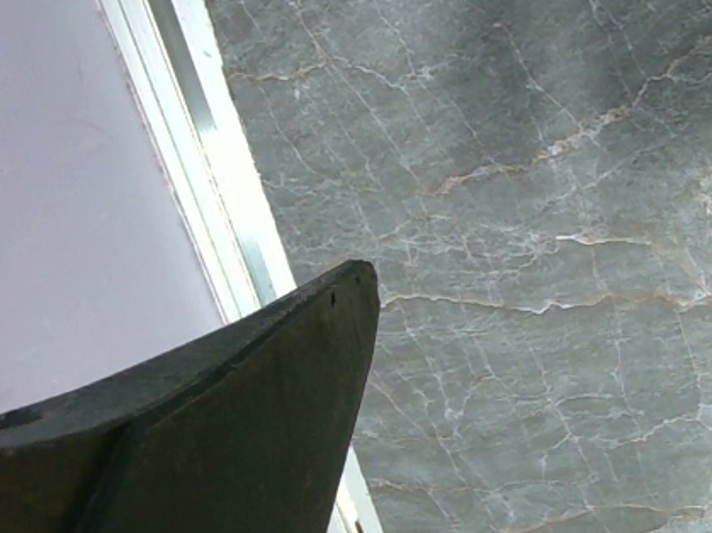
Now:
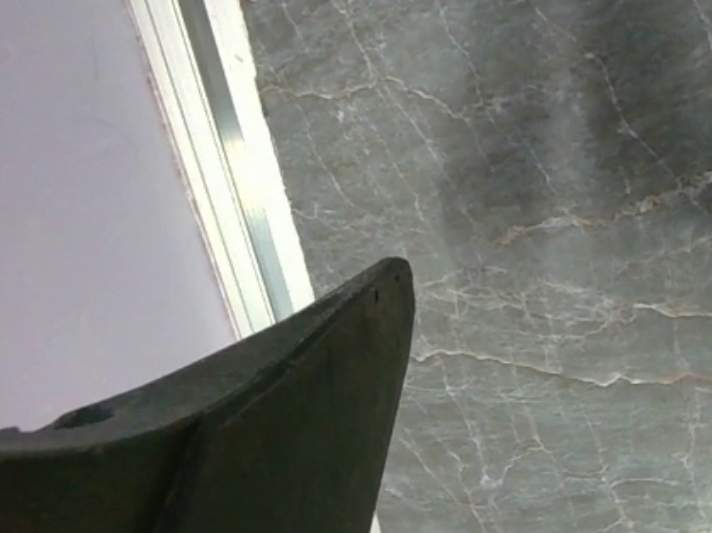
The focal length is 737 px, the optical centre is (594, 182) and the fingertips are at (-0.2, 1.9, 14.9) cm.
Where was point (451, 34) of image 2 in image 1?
[383, 16]
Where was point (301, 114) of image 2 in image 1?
[264, 95]
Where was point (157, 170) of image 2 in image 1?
[140, 167]
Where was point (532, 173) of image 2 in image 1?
[461, 130]
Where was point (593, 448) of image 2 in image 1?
[537, 372]
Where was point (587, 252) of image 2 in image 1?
[512, 194]
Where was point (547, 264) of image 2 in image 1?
[481, 208]
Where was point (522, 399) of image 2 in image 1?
[472, 333]
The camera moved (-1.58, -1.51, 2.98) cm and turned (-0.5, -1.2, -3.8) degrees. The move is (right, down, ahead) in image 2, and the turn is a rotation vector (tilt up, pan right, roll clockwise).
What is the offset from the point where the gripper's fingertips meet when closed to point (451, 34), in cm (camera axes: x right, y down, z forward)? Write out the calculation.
Same point in image 1: (383, 16)
Lens distortion: small
Without the rotation = (383, 16) rotated by (0.5, 1.2, 3.8) degrees = (411, -3)
Shift in x = 411 - 451 = -40 px
Pixels from centre = 411 - 594 = -183 px
Depth = (focal length × move right - pixels from centre × move ahead) / shift = (737 × (-1.58) - (-183) × 2.98) / (-40) = (-1164.46 - (-545.34)) / (-40) = -619.12 / (-40) = 15.5 cm
Right of the camera = (x - centre x) × depth / focal length = (451 - 594) × 15.5 / 737 = -3.0 cm
Down from the camera = (y - centre y) × depth / focal length = (34 - 182) × 15.5 / 737 = -3.1 cm
From the fingertips = (right, down, depth) - fingertips = (-3.0, -3.1, 15.5) - (-0.2, 1.9, 14.9) = (-2.8, -5.0, 0.6) cm
Between the fingers? no
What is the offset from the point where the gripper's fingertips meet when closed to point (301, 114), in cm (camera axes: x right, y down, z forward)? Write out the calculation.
Same point in image 1: (264, 95)
Lens distortion: small
Without the rotation = (264, 95) rotated by (0.5, 1.2, 3.8) degrees = (289, 68)
Shift in y = 68 - 114 = -46 px
Pixels from centre = 68 - 182 = -114 px
Depth = (focal length × move down - pixels from centre × move ahead) / shift = (737 × (-1.51) - (-114) × 2.98) / (-46) = (-1112.87 - (-339.72)) / (-46) = -773.15 / (-46) = 16.8 cm
Right of the camera = (x - centre x) × depth / focal length = (301 - 594) × 16.8 / 737 = -6.7 cm
Down from the camera = (y - centre y) × depth / focal length = (114 - 182) × 16.8 / 737 = -1.6 cm
From the fingertips = (right, down, depth) - fingertips = (-6.7, -1.6, 16.8) - (-0.2, 1.9, 14.9) = (-6.5, -3.5, 1.9) cm
Between the fingers? no
